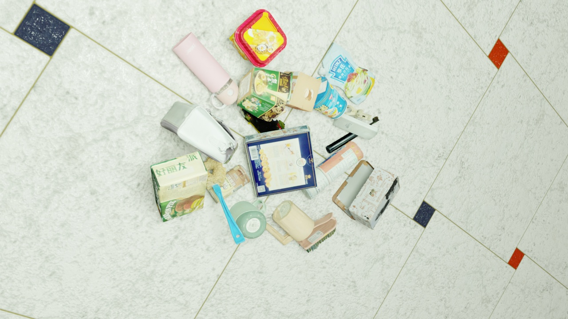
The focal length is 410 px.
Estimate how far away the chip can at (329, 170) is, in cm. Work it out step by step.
Opposite edges: (303, 192), (359, 147)
Physical size across the line of sight: about 22.1 cm
Size in pixels = sqrt((359 - 303)^2 + (192 - 147)^2) = 72 px
Depth = focal length * physical size / size in pixels = 410 * 22.1 / 72 = 125.8 cm
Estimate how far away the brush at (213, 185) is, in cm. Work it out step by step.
Opposite edges: (212, 159), (236, 243)
Physical size across the line of sight: about 23.0 cm
Size in pixels = sqrt((236 - 212)^2 + (243 - 159)^2) = 87 px
Depth = focal length * physical size / size in pixels = 410 * 23.0 / 87 = 108.4 cm
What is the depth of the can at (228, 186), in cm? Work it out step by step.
Opposite edges: (211, 195), (246, 171)
Physical size across the line of sight: about 11.9 cm
Size in pixels = sqrt((246 - 211)^2 + (195 - 171)^2) = 42 px
Depth = focal length * physical size / size in pixels = 410 * 11.9 / 42 = 116.2 cm
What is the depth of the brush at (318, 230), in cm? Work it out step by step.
Opposite edges: (300, 246), (334, 217)
Physical size across the line of sight: about 14.2 cm
Size in pixels = sqrt((334 - 300)^2 + (246 - 217)^2) = 45 px
Depth = focal length * physical size / size in pixels = 410 * 14.2 / 45 = 129.4 cm
